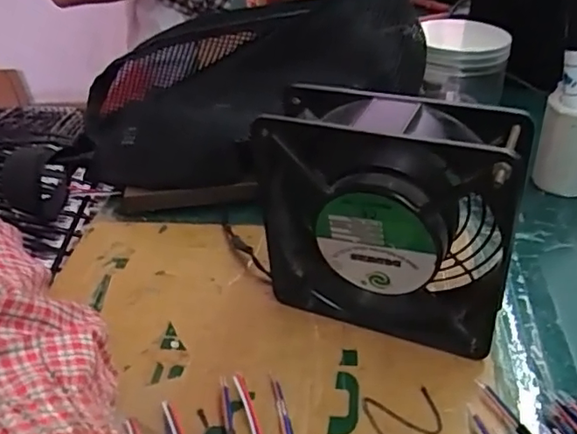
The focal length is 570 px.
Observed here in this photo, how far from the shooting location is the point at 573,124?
0.363 m

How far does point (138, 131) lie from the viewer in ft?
1.467

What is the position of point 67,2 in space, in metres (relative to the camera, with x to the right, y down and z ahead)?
(-0.368, -0.358, 0.952)

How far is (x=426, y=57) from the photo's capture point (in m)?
0.431

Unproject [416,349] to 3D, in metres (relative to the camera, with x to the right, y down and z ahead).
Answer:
(0.067, 0.069, 0.297)

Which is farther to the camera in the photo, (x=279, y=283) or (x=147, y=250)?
(x=147, y=250)

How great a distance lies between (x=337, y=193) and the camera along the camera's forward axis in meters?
0.267

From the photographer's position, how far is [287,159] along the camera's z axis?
27.1 cm

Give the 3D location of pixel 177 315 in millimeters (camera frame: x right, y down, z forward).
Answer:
(-65, 57, 331)

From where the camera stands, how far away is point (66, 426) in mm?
195

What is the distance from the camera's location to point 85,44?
1097 millimetres

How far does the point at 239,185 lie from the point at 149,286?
0.095 m

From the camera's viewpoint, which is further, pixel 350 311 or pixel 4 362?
pixel 350 311

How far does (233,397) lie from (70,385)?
3.54 inches

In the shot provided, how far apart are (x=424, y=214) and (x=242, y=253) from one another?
0.479 feet

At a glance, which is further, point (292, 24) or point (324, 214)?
point (292, 24)

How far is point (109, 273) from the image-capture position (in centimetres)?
36.5

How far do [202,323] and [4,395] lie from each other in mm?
133

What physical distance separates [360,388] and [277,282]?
7.9cm

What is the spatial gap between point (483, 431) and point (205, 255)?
0.646 feet

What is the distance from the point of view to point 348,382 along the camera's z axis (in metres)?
0.286

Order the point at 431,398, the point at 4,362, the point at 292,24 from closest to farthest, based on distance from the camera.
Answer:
the point at 4,362
the point at 431,398
the point at 292,24

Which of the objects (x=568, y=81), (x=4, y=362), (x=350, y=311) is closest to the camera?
(x=4, y=362)
